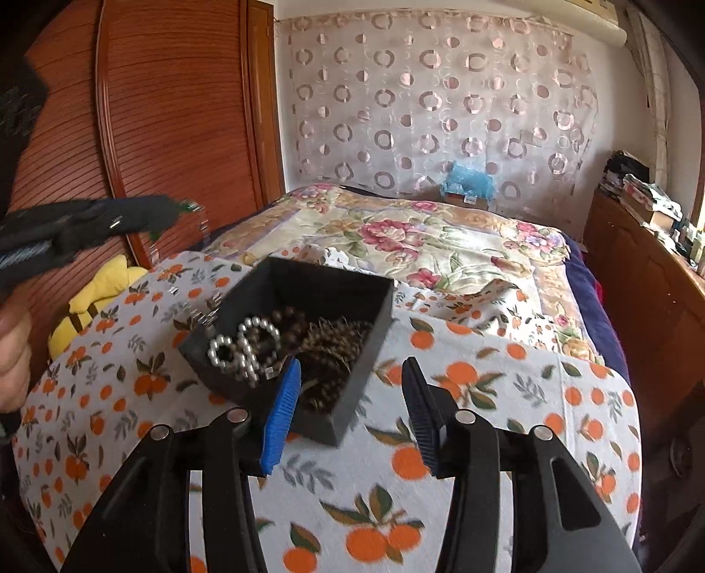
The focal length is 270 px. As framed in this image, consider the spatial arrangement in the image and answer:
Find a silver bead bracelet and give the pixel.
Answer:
[244,348]

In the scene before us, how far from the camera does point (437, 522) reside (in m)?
0.12

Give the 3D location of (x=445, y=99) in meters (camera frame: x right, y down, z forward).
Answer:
(0.629, -1.310, 1.372)

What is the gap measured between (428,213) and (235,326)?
111.7cm

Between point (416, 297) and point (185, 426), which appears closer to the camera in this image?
point (185, 426)

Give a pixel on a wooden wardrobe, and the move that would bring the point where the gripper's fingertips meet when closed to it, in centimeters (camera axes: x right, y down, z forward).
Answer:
(176, 109), offset (-63.4, -71.6, 52.4)

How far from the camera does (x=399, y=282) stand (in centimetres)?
73.9

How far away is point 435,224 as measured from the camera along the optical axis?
109.4cm

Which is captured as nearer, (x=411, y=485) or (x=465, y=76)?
(x=411, y=485)

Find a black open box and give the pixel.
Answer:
(353, 286)

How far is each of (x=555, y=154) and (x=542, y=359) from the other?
73.01 inches

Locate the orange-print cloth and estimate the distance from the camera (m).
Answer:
[484, 396], 0.188 m

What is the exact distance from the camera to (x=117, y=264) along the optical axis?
1.632 feet

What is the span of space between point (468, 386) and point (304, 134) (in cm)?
221.4

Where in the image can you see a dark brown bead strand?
[293, 319]

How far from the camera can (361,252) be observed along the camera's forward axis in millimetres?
913

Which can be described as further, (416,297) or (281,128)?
(281,128)

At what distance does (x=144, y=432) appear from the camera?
0.16 m

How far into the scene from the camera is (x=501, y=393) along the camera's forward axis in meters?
0.19

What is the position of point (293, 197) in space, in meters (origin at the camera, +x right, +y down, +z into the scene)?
(-0.283, -0.494, 1.266)

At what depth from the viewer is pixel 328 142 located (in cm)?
185.9

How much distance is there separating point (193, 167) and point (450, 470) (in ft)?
3.78
